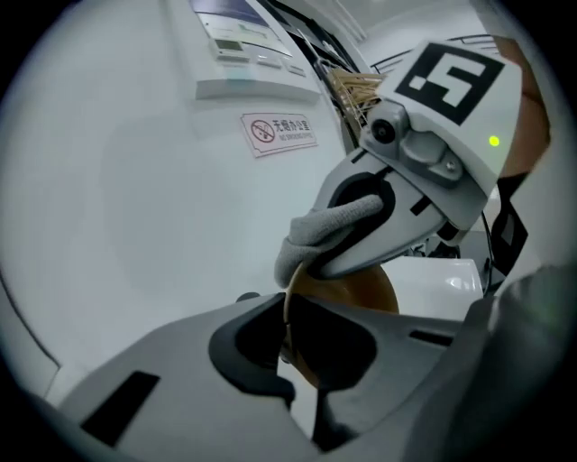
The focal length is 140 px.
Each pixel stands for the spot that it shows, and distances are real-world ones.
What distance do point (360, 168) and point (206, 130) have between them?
0.291 meters

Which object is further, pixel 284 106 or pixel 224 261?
pixel 284 106

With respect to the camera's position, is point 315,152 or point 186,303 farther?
point 315,152

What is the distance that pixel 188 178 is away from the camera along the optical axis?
0.203 metres

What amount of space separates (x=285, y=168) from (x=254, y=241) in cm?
19.7

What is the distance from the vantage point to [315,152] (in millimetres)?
398

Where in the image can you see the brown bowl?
(361, 287)

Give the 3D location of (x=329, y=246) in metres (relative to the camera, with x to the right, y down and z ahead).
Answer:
(0.029, 0.012, 0.092)

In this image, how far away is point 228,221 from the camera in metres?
0.247

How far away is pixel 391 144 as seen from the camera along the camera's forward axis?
0.069 meters

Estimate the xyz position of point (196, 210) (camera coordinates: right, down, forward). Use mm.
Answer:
(-160, -33, 212)

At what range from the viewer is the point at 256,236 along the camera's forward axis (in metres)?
0.280

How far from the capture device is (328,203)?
4.29 inches

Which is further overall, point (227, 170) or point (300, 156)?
point (300, 156)

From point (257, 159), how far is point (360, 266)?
29.5 cm

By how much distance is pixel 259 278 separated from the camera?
28.0 cm

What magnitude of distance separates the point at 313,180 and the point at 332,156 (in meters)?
0.160

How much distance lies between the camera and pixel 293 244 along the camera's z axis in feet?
0.302
